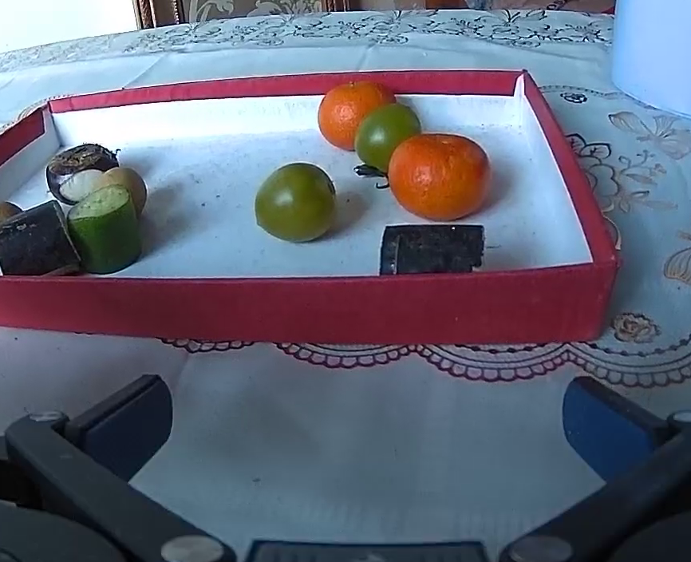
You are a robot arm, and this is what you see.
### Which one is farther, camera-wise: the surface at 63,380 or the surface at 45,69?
the surface at 45,69

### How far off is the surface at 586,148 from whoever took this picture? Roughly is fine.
31 cm

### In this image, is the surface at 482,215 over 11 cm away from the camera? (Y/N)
Y

